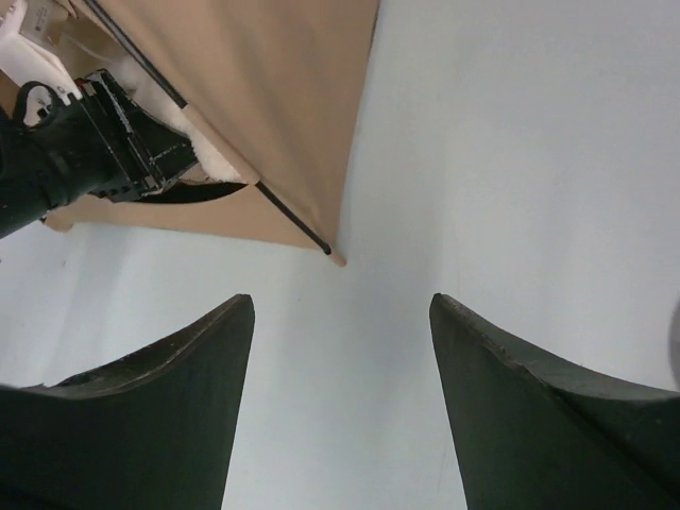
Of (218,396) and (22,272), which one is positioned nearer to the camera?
(218,396)

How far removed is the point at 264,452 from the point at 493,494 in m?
0.35

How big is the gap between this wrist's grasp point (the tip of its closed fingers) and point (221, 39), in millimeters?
223

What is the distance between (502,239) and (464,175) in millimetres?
72

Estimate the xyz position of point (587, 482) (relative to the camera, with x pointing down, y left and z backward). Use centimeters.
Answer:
(3.3, -3.5, -5.9)

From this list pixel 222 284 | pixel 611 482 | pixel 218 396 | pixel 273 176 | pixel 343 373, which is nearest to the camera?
pixel 611 482

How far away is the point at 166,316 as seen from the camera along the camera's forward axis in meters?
0.46

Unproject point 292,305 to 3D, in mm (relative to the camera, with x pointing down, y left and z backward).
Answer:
(48, 52, -418)

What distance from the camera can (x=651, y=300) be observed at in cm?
32.4

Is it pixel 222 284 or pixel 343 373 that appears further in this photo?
pixel 222 284

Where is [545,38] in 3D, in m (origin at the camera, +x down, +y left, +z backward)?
(-0.216, -0.198, -0.406)

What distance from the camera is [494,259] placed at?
14.52 inches

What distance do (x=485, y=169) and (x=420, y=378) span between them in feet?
0.67

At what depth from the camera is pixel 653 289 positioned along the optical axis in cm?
32.5

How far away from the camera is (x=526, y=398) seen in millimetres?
72

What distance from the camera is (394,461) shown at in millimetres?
353

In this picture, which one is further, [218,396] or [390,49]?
[390,49]

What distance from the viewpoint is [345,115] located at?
40.7 cm

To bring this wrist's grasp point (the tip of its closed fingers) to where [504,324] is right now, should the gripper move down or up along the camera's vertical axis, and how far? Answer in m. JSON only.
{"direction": "down", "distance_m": 0.040}

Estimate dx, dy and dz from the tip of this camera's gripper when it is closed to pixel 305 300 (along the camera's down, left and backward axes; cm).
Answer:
(2.5, 3.8, -26.6)

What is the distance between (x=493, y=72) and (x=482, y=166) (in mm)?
102

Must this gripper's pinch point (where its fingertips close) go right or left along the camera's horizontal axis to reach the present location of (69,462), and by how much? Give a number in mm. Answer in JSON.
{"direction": "left", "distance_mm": 36}

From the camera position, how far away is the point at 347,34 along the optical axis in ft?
1.30

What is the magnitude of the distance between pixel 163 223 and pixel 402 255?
275 mm

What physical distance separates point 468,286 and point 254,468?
10.30 inches

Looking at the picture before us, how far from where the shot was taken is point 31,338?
0.52 meters

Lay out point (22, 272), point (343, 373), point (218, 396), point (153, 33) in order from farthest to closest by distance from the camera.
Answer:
point (22, 272), point (343, 373), point (153, 33), point (218, 396)
